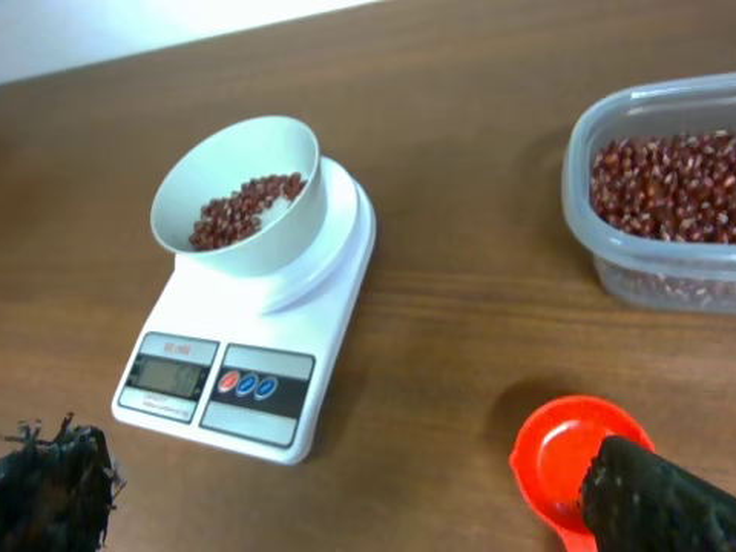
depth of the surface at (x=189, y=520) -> 0.289 meters
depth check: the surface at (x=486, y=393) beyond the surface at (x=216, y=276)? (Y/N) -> N
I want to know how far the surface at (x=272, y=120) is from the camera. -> 0.343 meters
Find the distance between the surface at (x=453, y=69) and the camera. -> 0.459 meters
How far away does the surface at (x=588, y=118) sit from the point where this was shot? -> 0.270 meters
